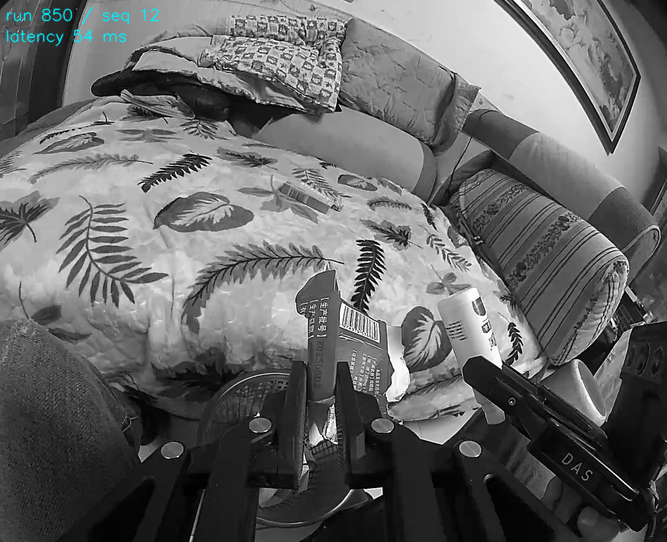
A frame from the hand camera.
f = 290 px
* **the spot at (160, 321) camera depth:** 263mm
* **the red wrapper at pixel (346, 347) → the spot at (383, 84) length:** 1071mm
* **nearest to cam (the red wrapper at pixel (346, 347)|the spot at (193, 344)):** the red wrapper at pixel (346, 347)
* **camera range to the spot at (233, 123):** 794mm
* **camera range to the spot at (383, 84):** 897mm
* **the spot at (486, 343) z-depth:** 157mm
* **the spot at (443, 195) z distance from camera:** 1092mm
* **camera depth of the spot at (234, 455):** 58mm
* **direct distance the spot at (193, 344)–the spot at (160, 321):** 48mm
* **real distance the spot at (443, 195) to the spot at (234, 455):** 1196mm
